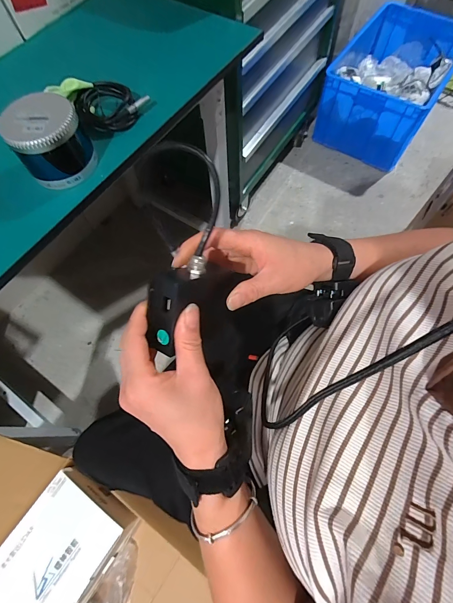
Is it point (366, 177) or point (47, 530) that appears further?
point (366, 177)

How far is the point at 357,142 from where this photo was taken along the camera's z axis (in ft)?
4.607

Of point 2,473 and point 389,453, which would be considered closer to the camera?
point 389,453

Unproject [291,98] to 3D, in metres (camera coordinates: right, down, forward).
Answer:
(0.256, -0.800, 1.242)

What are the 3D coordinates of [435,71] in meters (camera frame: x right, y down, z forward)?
(0.910, -1.006, 1.374)

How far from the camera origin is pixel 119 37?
656 millimetres

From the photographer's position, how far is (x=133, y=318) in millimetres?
249

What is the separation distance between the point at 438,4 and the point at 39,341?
258.0 cm

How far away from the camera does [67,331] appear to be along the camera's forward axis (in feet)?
3.769

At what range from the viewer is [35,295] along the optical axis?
49.28 inches

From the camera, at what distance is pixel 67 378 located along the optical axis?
1.088 m

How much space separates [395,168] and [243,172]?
681mm

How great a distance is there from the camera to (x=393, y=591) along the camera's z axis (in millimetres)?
149

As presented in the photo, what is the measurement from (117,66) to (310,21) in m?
0.683

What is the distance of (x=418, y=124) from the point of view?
3.945 ft

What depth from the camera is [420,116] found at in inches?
46.23

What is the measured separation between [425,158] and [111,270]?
149.3 cm

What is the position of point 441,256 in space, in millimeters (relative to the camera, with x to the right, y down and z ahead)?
(171, -35, 250)

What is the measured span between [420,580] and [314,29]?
1.377 metres

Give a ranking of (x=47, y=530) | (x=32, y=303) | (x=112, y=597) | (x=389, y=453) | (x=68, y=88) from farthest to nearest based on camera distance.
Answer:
(x=32, y=303)
(x=112, y=597)
(x=47, y=530)
(x=68, y=88)
(x=389, y=453)

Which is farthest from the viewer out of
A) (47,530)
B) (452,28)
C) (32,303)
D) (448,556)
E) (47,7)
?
(452,28)

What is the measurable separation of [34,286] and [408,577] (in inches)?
55.84

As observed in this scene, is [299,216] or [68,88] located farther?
[299,216]
